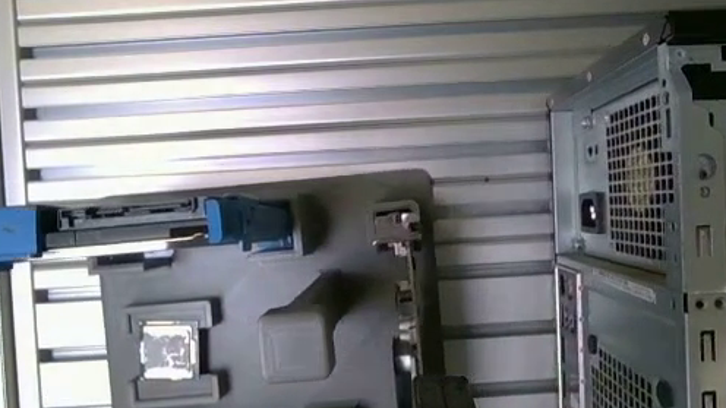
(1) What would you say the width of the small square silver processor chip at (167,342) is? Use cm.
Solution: Probably around 3.6 cm.
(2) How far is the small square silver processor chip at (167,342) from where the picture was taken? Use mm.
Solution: The camera is 359 mm from the small square silver processor chip at (167,342).
